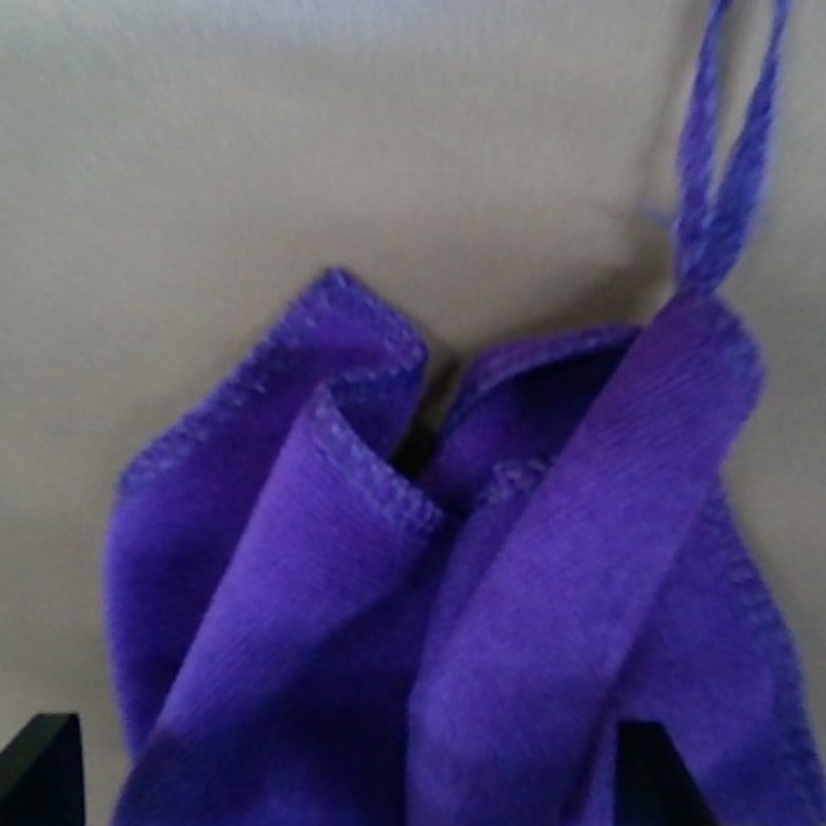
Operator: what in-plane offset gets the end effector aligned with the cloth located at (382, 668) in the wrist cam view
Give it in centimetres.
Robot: right: 0.5, up: 1.9
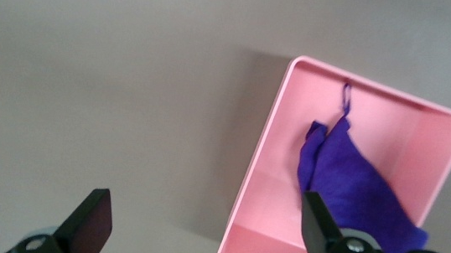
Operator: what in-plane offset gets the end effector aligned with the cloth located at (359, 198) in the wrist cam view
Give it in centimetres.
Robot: right: 21.6, down: 16.7
